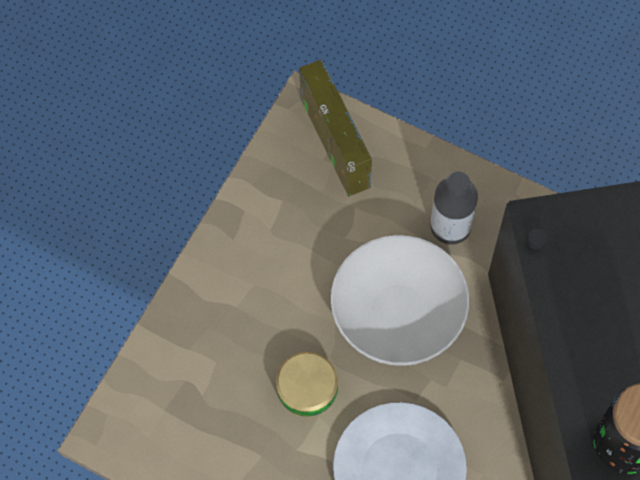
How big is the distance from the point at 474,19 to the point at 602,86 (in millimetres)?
314

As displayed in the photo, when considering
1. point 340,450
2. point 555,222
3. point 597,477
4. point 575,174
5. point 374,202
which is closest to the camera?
point 597,477

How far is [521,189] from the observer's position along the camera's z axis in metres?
2.053

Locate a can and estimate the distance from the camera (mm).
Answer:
[307,384], 1903 mm

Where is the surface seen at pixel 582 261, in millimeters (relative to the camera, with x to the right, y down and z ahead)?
(329, 27, 1744)

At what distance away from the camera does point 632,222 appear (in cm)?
176.4

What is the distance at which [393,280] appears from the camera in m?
1.994

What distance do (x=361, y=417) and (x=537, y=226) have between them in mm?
366

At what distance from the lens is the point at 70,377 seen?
8.926ft

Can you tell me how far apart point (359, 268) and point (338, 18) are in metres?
1.177

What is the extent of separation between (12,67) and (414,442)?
1499mm

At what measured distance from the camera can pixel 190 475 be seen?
6.203 ft

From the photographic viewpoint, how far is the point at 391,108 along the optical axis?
294.6 centimetres

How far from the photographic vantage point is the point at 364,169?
6.525 feet

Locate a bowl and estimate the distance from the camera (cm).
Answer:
(400, 300), 198.2 cm

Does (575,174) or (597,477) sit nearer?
(597,477)

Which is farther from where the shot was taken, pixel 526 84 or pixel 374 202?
pixel 526 84

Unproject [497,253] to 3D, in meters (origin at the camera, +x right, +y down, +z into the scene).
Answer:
(0.242, 0.018, 1.897)

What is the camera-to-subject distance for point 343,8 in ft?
9.991
